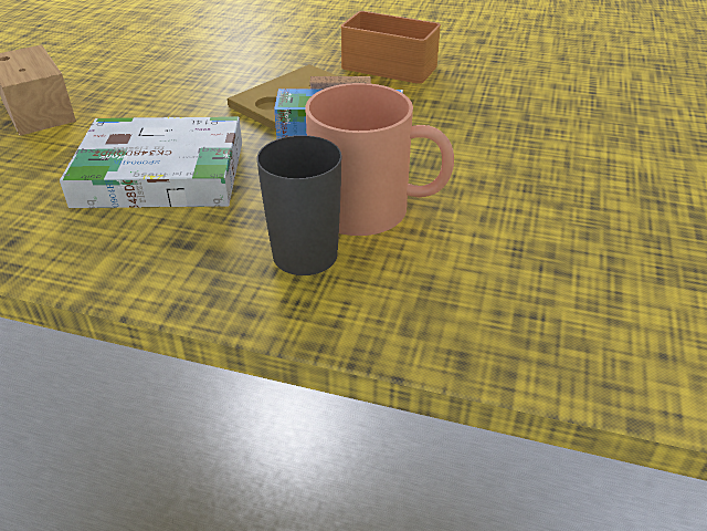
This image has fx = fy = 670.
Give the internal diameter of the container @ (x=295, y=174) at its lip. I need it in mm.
59
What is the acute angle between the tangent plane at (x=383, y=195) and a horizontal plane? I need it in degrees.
90
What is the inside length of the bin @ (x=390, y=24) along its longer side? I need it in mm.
102
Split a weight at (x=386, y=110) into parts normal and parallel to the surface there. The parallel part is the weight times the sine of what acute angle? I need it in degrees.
90
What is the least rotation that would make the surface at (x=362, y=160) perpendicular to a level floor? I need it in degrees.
0
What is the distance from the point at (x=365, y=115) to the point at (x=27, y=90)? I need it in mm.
354
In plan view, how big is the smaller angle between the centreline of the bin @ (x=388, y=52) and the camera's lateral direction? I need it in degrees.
25
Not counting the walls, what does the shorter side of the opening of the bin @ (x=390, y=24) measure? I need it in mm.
54
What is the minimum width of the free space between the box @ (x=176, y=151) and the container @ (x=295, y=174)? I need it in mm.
70
